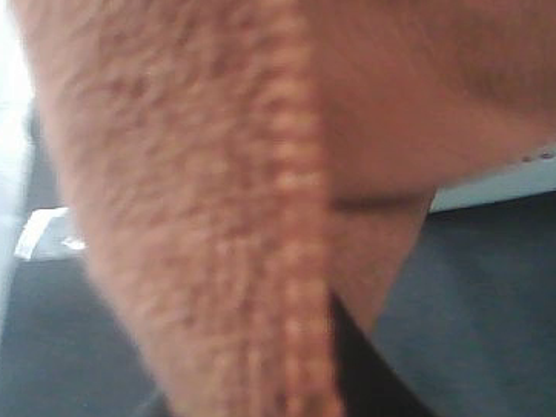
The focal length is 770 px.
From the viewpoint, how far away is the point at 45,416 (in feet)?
1.207

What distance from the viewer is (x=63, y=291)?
16.50 inches

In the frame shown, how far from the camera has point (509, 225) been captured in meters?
0.388

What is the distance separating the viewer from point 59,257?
437 millimetres

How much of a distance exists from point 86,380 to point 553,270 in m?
0.225

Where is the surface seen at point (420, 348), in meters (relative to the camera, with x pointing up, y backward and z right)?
(-0.061, -0.352, 0.063)

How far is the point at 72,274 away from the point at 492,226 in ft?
0.734

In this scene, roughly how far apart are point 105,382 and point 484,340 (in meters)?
0.175

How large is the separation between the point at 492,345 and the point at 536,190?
0.093m

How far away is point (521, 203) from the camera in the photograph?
39.5 cm

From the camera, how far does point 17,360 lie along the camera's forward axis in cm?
39.3

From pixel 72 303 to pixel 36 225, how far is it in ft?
0.240

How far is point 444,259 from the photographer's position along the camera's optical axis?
15.04 inches

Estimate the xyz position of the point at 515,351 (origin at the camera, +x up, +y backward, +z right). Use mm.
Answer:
(-61, -343, 102)

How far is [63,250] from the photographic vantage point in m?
0.442

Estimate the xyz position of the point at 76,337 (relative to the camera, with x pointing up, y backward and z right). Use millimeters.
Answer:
(-64, -396, -101)

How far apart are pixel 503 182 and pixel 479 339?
86 millimetres

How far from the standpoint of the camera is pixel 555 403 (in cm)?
32.4
